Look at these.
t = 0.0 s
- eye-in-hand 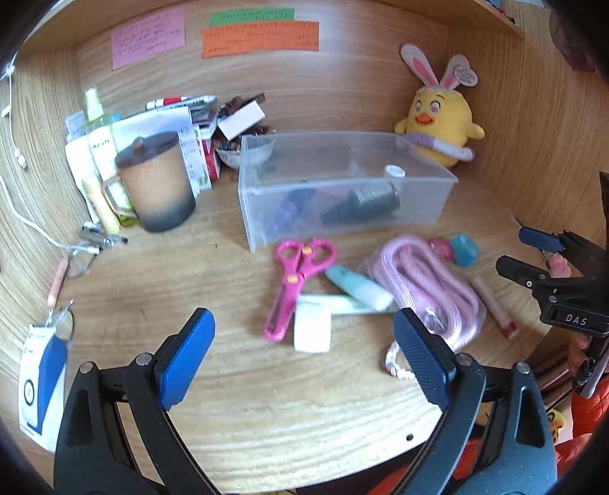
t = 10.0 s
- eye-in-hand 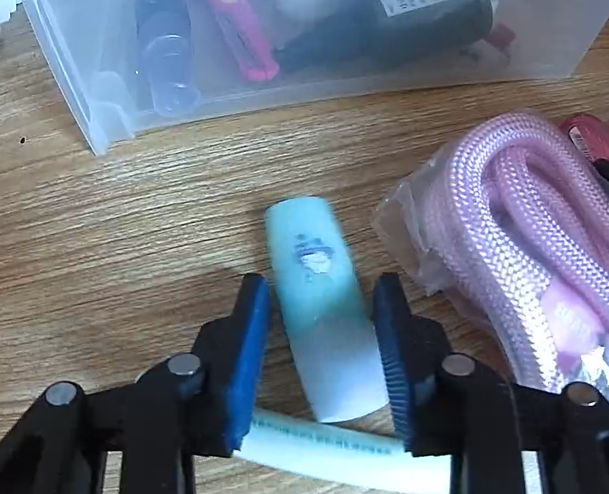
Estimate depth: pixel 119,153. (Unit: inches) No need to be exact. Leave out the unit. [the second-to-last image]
8
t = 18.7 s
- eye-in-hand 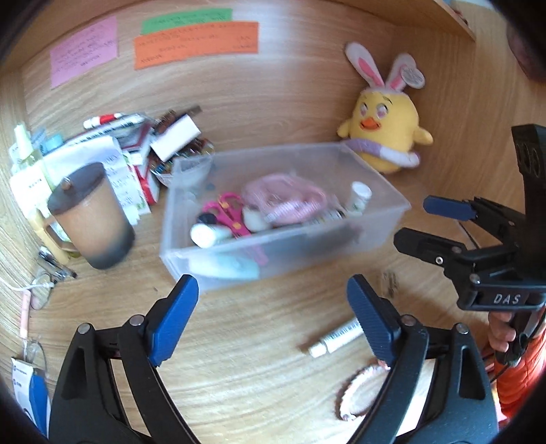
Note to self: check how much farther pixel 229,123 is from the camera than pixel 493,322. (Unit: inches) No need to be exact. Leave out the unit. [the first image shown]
6
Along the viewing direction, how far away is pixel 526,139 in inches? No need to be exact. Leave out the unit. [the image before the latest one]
5
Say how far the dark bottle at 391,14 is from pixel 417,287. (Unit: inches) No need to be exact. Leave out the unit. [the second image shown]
4
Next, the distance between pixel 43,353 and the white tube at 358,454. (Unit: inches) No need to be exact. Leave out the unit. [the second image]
4
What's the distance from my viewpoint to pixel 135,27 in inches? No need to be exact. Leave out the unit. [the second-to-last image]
4
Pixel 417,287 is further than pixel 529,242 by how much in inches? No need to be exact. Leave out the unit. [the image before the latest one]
1
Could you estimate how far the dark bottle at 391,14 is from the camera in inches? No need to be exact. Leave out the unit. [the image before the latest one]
5
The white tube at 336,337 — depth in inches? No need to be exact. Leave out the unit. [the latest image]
6
